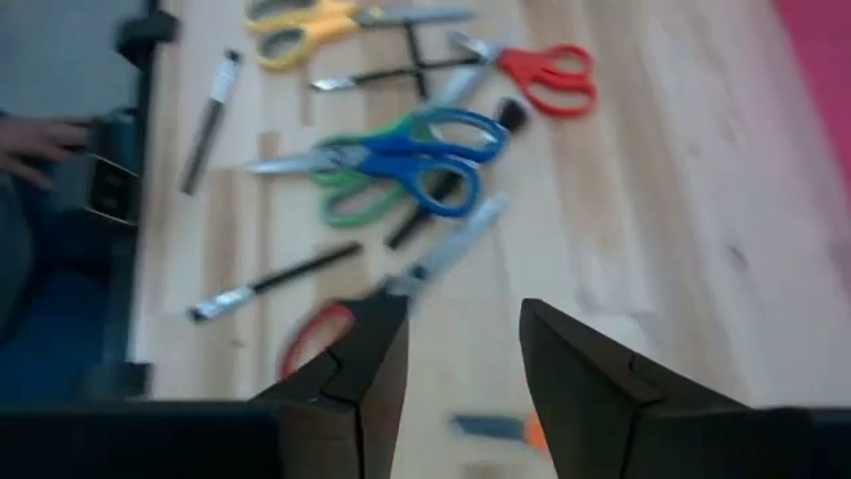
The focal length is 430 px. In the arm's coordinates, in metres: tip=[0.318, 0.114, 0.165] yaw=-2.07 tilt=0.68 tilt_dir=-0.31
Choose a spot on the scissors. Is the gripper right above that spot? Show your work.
Scissors: at (338, 317)
Spot straight below the gripper: (483, 353)
Offset right in the picture ≈ -0.097 m
Offset up in the picture ≈ 0.025 m
Picture right, in the arm's axes = (cos(yaw), sin(yaw)) = (cos(-2.07), sin(-2.07)) = (-0.479, -0.878)
Picture up, in the arm's axes = (-sin(yaw), cos(yaw)) = (0.878, -0.479)
Move = offset right × picture right + offset up × picture up = -0.097 × (-0.479, -0.878) + 0.025 × (0.878, -0.479) = (0.068, 0.073) m
Target = tip + move = (0.318, 0.114) + (0.068, 0.073) = (0.386, 0.187) m
Distance to move = √(0.068² + 0.073²) = 0.100 m
Lined up (within 0.02 m)? 0.100 ≥ 0.02, so no
